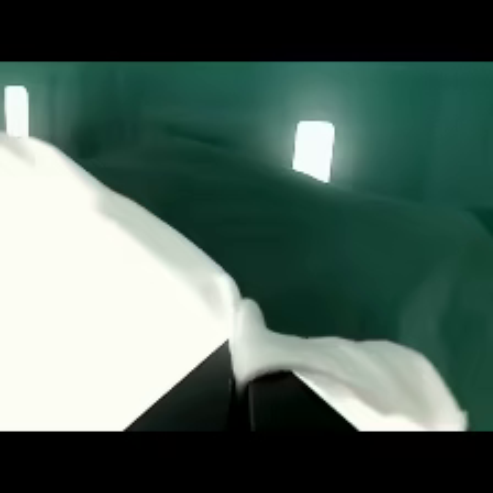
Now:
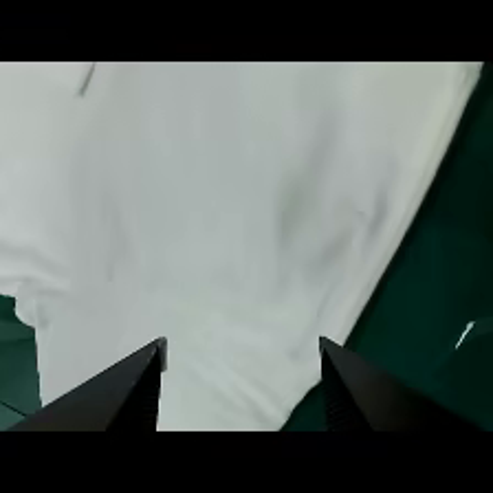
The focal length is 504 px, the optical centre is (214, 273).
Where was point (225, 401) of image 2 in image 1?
out of view
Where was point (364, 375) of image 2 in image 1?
on the gripper
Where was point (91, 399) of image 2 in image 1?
on the gripper
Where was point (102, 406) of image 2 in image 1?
on the gripper
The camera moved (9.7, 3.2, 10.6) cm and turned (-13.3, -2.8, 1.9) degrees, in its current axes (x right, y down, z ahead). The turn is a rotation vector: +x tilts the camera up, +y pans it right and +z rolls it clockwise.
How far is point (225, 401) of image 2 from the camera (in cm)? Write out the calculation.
Same point in image 1: out of view, so can't triangulate
Depth by eye: about 31.2 cm
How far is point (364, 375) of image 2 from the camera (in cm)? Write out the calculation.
Same point in image 1: it moves with the camera, so can't triangulate
Depth by eye: about 13.5 cm
